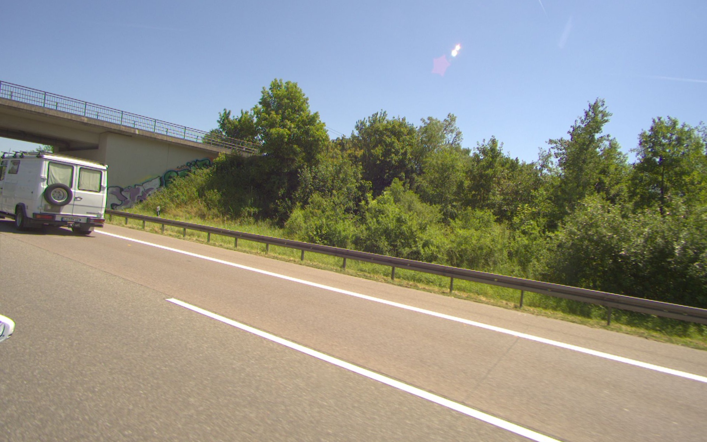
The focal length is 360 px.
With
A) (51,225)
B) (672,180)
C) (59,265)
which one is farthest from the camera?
(672,180)

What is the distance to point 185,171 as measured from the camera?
3332cm

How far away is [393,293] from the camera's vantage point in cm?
955

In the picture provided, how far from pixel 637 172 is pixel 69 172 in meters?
25.9

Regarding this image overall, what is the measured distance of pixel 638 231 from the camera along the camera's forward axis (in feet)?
38.8

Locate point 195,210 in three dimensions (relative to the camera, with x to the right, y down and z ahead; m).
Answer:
(-12.07, -1.46, 27.44)

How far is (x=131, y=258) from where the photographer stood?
31.5 ft

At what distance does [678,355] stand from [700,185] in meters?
15.6

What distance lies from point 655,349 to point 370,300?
5.61 m

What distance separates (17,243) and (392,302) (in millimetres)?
10178

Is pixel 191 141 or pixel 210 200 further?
pixel 191 141

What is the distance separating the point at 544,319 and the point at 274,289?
6305 millimetres

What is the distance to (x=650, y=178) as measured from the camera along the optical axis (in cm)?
2010

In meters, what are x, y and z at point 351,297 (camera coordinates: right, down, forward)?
(-0.07, 1.45, 8.27)

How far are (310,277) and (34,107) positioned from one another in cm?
3110

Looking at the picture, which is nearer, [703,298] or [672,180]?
[703,298]

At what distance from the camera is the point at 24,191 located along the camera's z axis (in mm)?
12322

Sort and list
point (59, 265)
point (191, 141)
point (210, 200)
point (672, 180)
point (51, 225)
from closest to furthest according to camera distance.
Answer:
1. point (59, 265)
2. point (51, 225)
3. point (672, 180)
4. point (210, 200)
5. point (191, 141)

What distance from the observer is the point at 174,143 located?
31763mm

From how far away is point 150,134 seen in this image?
30.7m

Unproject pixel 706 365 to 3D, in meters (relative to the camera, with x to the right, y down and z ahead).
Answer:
(5.98, 2.21, 6.18)

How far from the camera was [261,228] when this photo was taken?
24.8 m

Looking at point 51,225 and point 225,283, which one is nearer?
point 225,283
